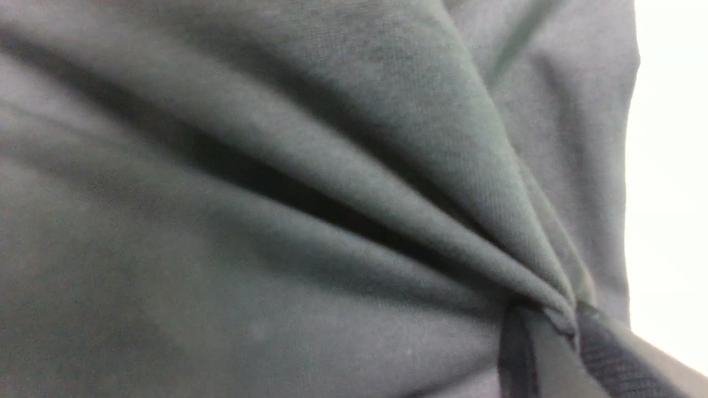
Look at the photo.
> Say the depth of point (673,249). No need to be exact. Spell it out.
Twenty centimetres.
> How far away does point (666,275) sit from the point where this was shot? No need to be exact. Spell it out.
Twenty centimetres.
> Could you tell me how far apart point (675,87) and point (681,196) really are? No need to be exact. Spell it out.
Four centimetres.
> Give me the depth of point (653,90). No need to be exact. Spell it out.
Twenty centimetres.
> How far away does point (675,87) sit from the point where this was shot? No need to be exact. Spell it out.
Twenty centimetres.
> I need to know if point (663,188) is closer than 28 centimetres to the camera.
Yes.
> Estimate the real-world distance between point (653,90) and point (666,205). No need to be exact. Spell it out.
Five centimetres.
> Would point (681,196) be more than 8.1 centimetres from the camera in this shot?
Yes.
